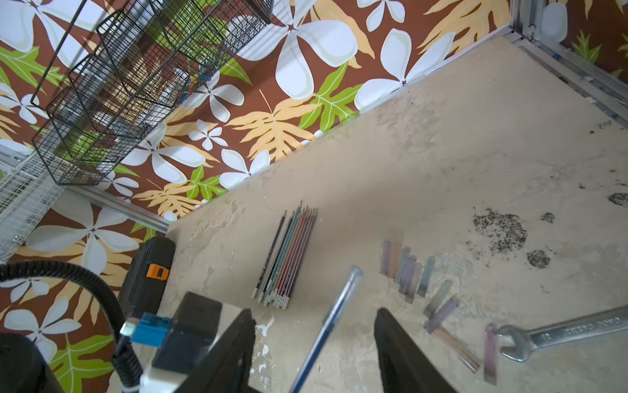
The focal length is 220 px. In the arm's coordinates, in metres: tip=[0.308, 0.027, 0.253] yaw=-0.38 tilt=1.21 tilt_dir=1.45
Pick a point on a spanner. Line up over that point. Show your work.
Spanner: pixel (561, 330)
Where the gripper would land: (430, 360)
Offset right in the picture ≈ 0.124 m
Offset up in the picture ≈ 0.019 m
Picture right, in the arm's axes = (cos(yaw), sin(yaw)) = (cos(-0.38), sin(-0.38)) = (0.929, -0.371)
Picture up, in the arm's axes = (-sin(yaw), cos(yaw)) = (0.371, 0.929)
Move = offset right * picture right + offset up * picture up = 0.124 * (0.929, -0.371) + 0.019 * (0.371, 0.929) = (0.122, -0.028) m
Goal = tip + move = (0.308, 0.027) + (0.122, -0.028) = (0.430, -0.001) m
Length of the move = sqrt(0.122^2 + (-0.028)^2) = 0.125 m
Lined up already (within 0.02 m)? 0.125 >= 0.02, so no
